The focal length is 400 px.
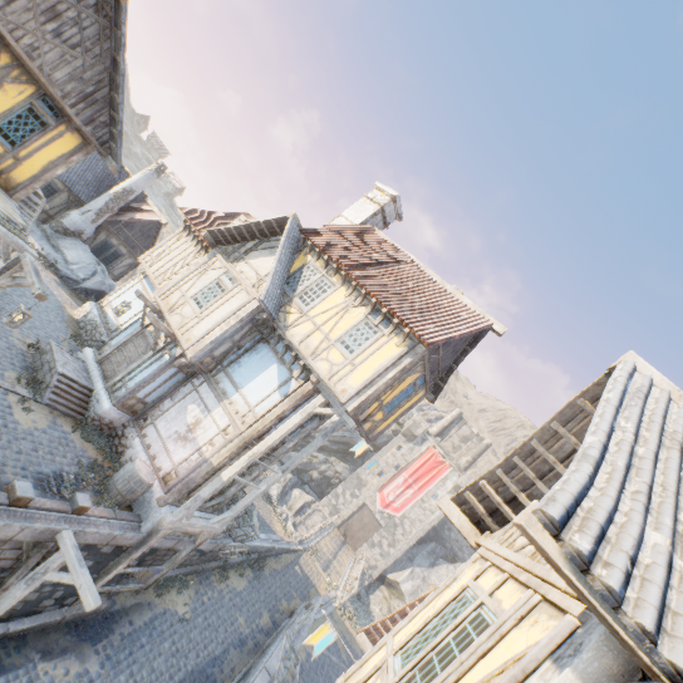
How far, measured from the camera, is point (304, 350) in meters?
13.0

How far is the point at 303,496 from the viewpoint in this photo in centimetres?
4557

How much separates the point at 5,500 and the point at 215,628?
11.0 metres

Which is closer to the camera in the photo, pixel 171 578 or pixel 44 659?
pixel 44 659

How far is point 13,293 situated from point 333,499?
37.0m

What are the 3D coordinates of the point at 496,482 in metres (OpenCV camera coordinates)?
(2.49, 2.29, 6.77)

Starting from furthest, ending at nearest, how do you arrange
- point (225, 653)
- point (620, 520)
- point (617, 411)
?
point (225, 653) → point (617, 411) → point (620, 520)

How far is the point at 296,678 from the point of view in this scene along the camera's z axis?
1389 cm

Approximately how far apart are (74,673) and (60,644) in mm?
806

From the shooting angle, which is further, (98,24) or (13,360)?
(13,360)

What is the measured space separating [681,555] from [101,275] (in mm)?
25571

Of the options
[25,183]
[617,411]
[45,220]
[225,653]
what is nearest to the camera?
[617,411]

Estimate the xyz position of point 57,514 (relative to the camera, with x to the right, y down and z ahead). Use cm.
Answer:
(-663, 400, 902)

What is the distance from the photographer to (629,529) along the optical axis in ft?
10.3

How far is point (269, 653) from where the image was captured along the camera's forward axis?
13.5m

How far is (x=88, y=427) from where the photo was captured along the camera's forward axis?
12.7m

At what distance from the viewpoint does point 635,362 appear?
558 cm

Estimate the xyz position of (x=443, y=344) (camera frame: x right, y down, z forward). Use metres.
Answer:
(3.28, 0.08, 13.35)

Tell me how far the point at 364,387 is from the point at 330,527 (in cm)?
3266

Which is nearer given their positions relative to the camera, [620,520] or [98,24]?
[620,520]

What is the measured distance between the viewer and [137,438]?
43.2 feet

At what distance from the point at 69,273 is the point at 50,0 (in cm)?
1426

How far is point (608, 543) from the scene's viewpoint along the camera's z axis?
3002 millimetres
